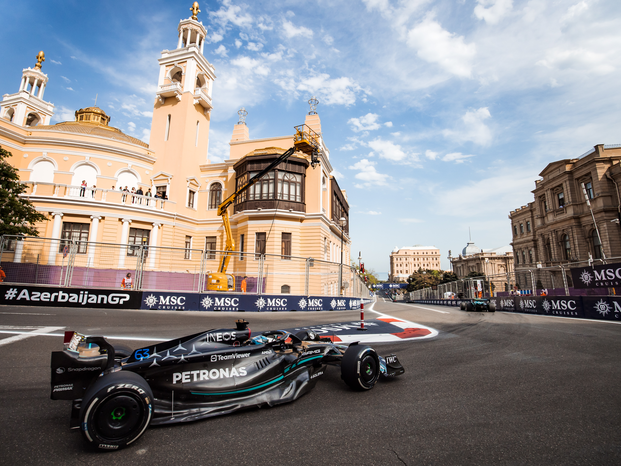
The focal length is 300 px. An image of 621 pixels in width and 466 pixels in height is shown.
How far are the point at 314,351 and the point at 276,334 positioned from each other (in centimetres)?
69

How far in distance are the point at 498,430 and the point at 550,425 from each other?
23.0 inches

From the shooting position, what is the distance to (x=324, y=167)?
101ft

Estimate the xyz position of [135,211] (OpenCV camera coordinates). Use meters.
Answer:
(-15.10, -1.84, 26.07)

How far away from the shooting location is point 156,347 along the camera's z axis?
3.60m

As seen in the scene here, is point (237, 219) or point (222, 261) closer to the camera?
point (222, 261)

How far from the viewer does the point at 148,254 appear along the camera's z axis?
13858 millimetres

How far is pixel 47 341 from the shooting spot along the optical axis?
6.25 m

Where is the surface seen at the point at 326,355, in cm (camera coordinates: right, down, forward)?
(24, 183, 455)

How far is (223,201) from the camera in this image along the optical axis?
30.0 m

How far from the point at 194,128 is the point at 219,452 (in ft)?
114

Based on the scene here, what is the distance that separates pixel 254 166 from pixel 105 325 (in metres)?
21.2

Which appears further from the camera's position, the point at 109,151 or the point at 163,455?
the point at 109,151

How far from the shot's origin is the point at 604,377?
4558 millimetres

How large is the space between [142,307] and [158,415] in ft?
38.2

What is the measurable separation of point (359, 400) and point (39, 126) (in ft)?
143

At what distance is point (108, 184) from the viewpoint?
27.0 m

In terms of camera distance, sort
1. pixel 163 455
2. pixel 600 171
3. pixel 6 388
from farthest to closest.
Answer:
pixel 600 171, pixel 6 388, pixel 163 455

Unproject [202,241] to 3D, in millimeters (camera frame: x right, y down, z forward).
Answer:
(-11115, 860, 31053)

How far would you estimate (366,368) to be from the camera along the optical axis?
4.27 meters

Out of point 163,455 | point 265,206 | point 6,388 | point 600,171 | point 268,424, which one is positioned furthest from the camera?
point 600,171

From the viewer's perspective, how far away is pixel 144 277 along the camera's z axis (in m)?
13.6
